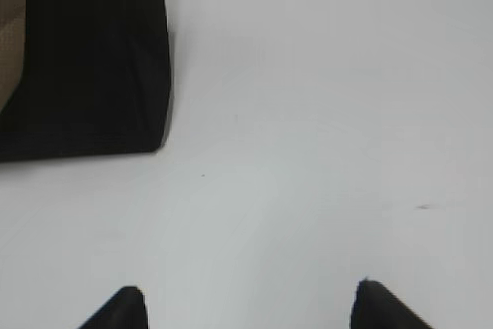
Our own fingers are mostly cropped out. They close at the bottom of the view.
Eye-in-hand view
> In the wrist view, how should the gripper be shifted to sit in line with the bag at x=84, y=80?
11.5cm to the left / 1.9cm up
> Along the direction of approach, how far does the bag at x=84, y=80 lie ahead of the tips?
27.0cm
